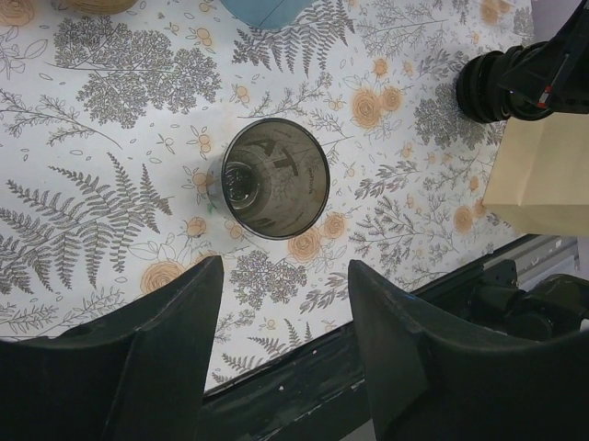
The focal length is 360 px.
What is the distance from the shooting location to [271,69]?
0.359m

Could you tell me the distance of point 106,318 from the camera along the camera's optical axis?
0.278 feet

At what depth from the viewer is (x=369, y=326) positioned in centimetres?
11.2

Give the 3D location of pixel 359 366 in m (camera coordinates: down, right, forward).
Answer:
(0.170, 0.086, 0.430)

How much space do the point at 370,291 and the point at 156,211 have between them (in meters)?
0.249

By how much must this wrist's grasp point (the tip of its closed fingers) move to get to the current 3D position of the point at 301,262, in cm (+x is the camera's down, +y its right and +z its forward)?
(2.3, 1.6, 23.6)

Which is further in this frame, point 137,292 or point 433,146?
point 433,146

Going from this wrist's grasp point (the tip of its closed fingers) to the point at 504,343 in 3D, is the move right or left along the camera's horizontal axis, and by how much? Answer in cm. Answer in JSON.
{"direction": "right", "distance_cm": 4.1}

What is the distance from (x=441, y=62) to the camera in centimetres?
47.2

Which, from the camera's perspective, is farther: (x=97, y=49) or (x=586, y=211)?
(x=586, y=211)

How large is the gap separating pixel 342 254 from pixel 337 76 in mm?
197

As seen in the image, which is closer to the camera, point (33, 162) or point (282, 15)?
point (33, 162)

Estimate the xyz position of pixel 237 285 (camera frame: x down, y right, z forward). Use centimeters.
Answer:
(6.0, -4.8, 35.3)

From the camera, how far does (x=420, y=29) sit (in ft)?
1.483

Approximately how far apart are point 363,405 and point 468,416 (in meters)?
0.427

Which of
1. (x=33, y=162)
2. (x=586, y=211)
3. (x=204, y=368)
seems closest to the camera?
(x=204, y=368)

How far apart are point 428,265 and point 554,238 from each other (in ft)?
1.030

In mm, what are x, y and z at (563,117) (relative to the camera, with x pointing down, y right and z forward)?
(-142, 367, 473)

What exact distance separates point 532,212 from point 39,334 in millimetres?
569

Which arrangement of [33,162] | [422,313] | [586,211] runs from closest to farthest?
[422,313]
[33,162]
[586,211]

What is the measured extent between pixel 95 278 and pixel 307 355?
0.751 feet

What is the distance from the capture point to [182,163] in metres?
0.323

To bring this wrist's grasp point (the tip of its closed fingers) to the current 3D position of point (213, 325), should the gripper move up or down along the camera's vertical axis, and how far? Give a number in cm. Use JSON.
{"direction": "down", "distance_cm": 2.1}

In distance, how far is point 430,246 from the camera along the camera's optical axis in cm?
47.7

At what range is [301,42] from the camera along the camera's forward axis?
37.4 centimetres

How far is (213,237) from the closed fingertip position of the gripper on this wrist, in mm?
201

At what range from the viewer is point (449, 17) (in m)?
0.476
